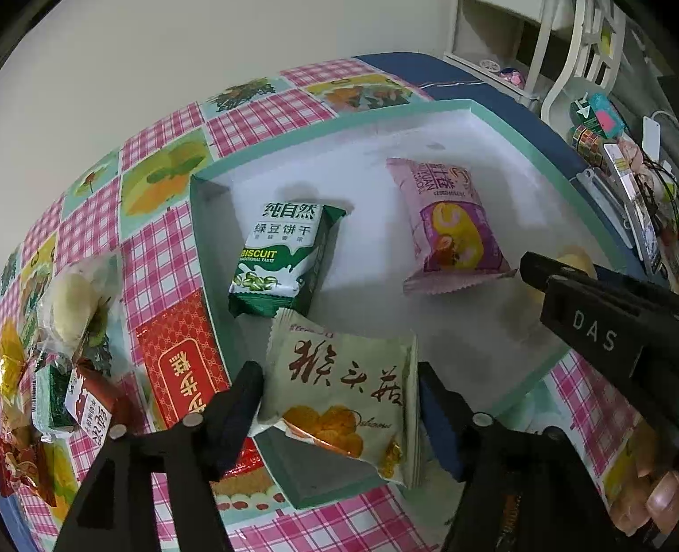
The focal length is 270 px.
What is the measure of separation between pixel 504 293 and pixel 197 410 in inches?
7.94

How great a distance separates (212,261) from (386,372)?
0.126 meters

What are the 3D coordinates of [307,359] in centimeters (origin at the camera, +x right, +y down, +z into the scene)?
(-1.3, 3.3, 10.3)

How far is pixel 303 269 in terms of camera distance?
0.141m

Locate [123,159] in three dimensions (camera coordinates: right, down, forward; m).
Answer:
(-0.282, -0.162, 0.250)

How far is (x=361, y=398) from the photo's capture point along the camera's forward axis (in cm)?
9.4

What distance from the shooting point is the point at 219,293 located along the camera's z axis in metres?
0.148

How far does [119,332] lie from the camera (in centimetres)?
15.8

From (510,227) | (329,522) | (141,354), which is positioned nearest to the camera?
(329,522)

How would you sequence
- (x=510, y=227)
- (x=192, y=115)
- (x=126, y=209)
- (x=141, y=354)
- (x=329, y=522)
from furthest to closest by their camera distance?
1. (x=192, y=115)
2. (x=126, y=209)
3. (x=510, y=227)
4. (x=141, y=354)
5. (x=329, y=522)

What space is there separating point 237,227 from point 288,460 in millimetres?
159

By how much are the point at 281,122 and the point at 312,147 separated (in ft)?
0.230

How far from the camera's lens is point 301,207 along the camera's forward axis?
0.525ft

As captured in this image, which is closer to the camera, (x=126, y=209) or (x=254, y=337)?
(x=254, y=337)

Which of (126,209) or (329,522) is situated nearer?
(329,522)

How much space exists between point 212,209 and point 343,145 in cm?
12.5

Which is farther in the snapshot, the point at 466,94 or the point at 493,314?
the point at 466,94

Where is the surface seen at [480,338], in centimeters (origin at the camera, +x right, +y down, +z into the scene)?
(8.5, 3.6, 14.5)

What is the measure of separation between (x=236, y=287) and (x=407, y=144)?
0.195 metres

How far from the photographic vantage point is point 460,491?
0.340ft

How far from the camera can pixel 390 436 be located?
8.7 centimetres

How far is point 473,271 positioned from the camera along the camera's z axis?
0.132m

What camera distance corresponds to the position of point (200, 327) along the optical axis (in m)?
0.148
